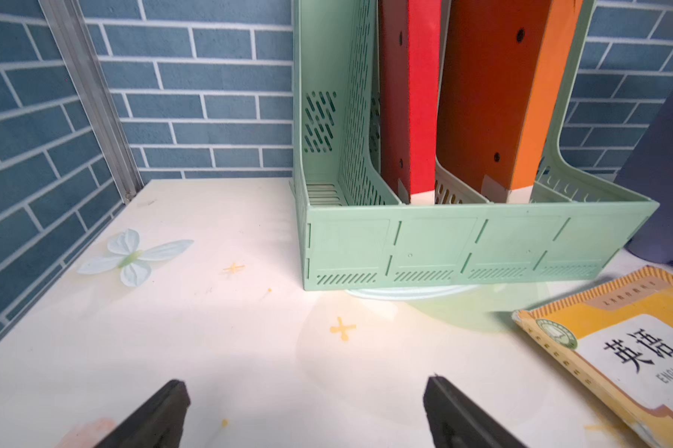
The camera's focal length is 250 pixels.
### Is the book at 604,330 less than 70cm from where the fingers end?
Yep.

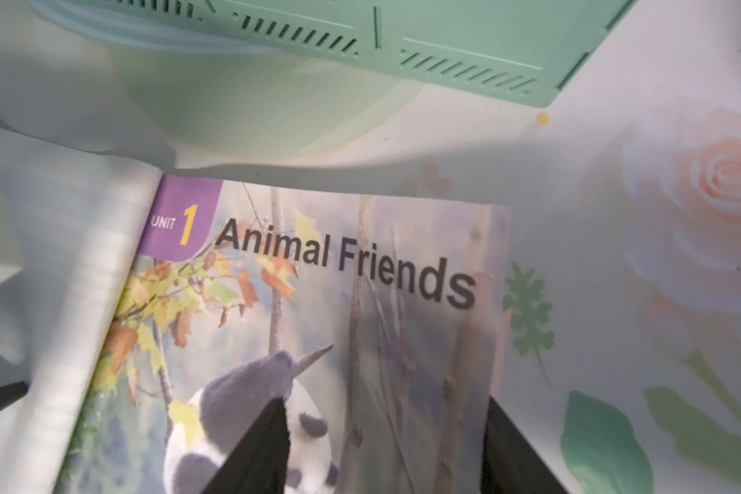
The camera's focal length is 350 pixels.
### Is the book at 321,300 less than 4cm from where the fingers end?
Nope.

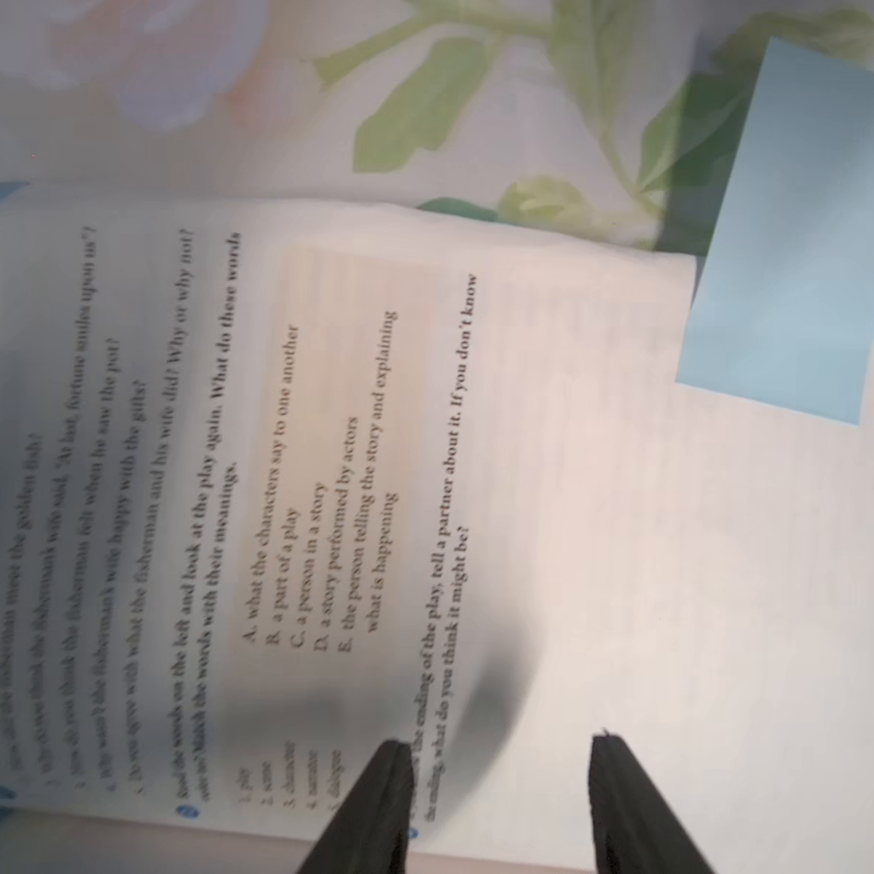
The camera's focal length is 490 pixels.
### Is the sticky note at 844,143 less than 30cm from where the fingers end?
Yep.

